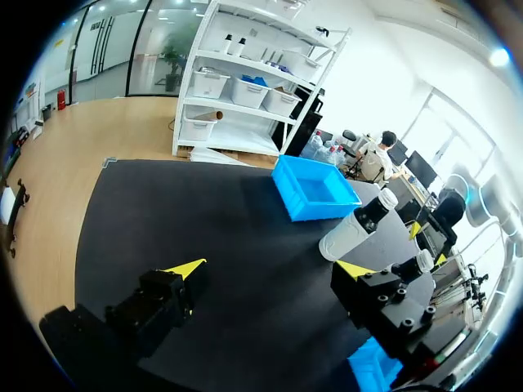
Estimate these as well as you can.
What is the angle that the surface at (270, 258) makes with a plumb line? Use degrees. 90°
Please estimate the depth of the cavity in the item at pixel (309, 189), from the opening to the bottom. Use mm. 67 millimeters
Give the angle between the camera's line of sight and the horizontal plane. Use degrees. 42°
